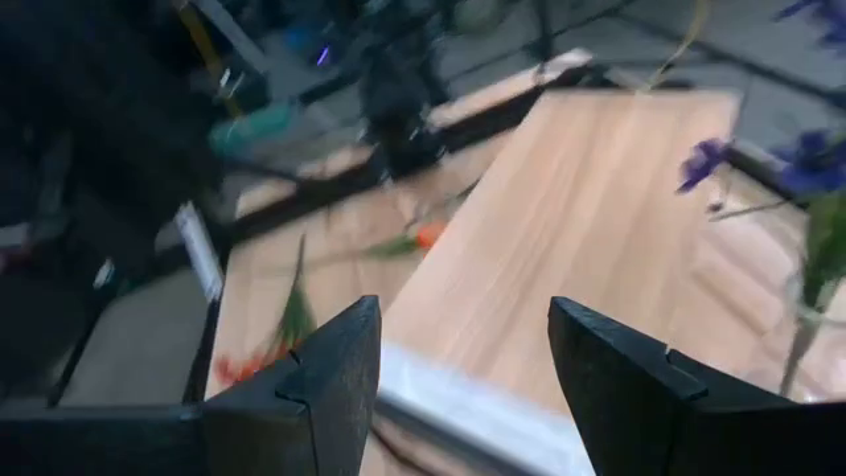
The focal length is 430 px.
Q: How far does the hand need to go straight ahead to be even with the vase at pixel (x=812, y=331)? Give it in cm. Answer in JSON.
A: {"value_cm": 13.1}
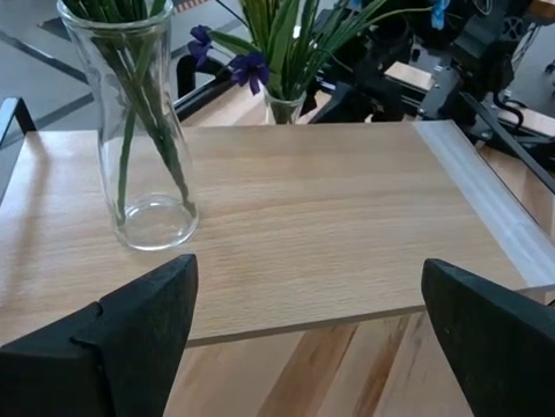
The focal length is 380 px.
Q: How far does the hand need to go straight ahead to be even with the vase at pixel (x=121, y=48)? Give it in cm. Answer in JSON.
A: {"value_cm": 7.6}
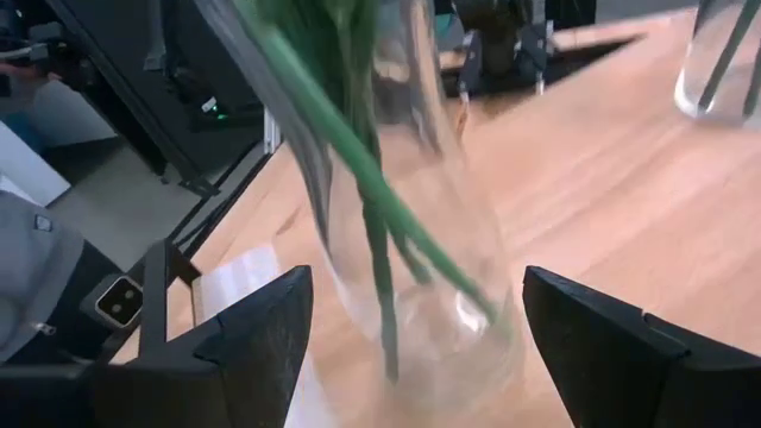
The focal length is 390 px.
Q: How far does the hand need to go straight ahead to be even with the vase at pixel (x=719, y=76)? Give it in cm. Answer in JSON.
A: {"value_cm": 9.5}
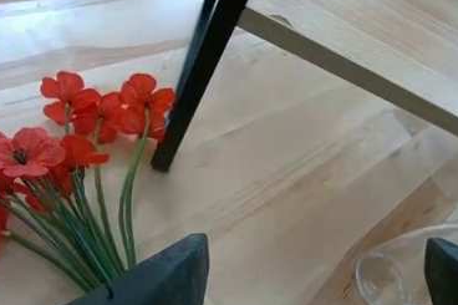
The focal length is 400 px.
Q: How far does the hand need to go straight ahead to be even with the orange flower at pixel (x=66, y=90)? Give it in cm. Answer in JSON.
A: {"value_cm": 16.9}
